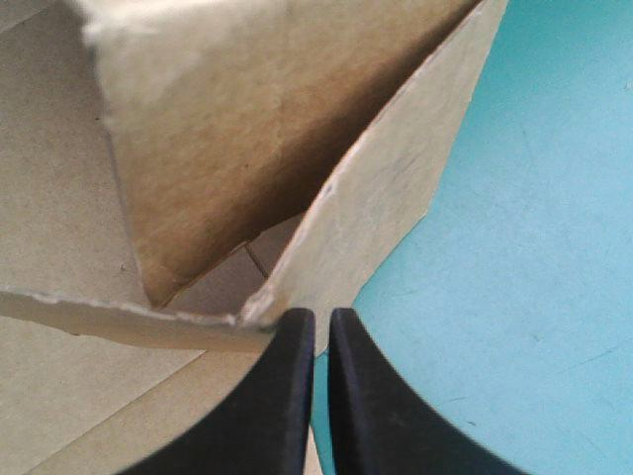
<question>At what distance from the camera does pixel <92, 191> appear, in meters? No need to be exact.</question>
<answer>Depth: 0.30 meters.</answer>
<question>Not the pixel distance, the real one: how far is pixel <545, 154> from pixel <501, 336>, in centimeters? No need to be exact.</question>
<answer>11 centimeters</answer>
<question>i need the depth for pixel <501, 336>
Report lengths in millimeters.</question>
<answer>264 millimeters.</answer>
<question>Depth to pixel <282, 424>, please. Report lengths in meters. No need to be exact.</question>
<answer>The depth is 0.07 meters.</answer>
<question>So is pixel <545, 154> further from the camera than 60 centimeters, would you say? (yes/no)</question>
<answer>No.</answer>
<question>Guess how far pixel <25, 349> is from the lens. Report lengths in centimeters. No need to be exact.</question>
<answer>Close to 27 centimeters.</answer>
